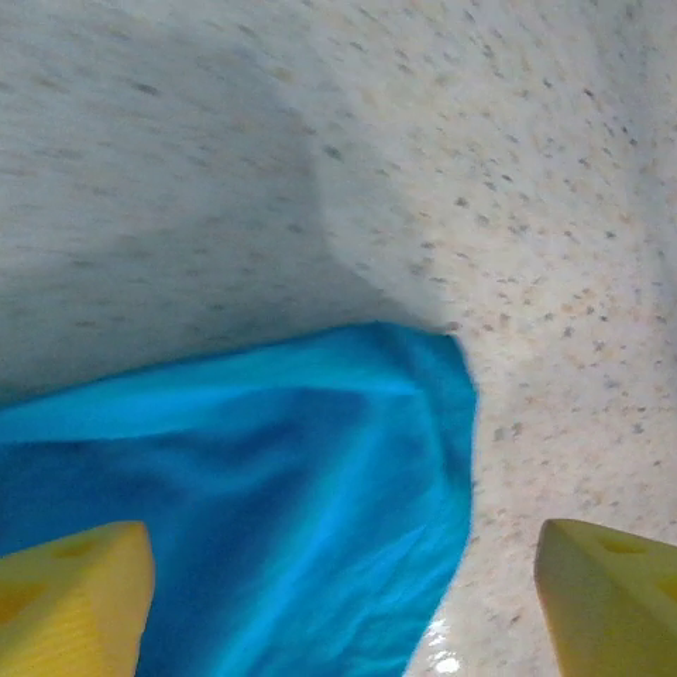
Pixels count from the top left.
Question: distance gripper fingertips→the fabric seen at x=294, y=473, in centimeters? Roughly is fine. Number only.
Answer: 7

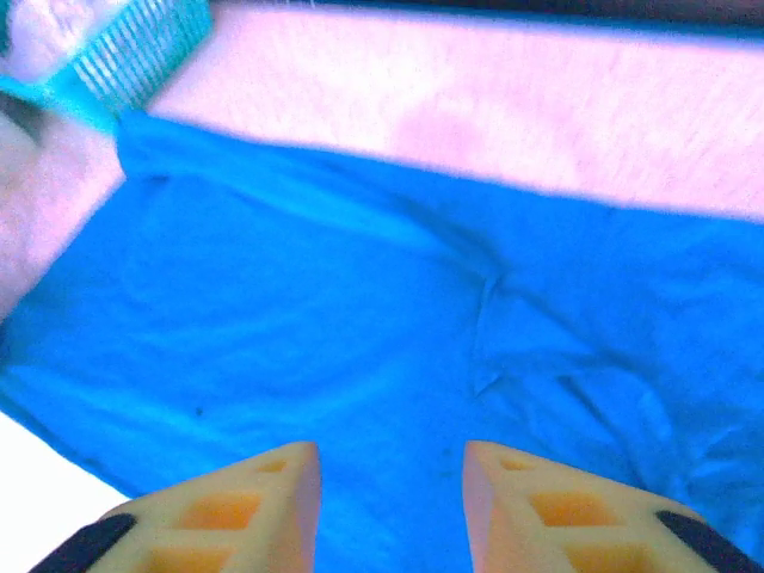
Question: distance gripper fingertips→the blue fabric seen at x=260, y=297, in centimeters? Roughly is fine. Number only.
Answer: 32

